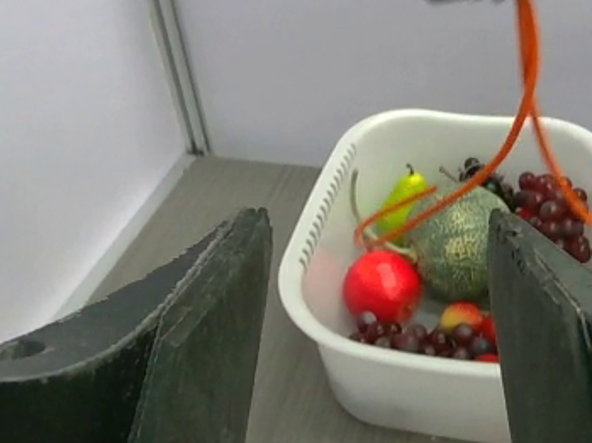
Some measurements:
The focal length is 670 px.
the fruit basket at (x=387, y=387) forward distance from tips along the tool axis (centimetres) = 10.9
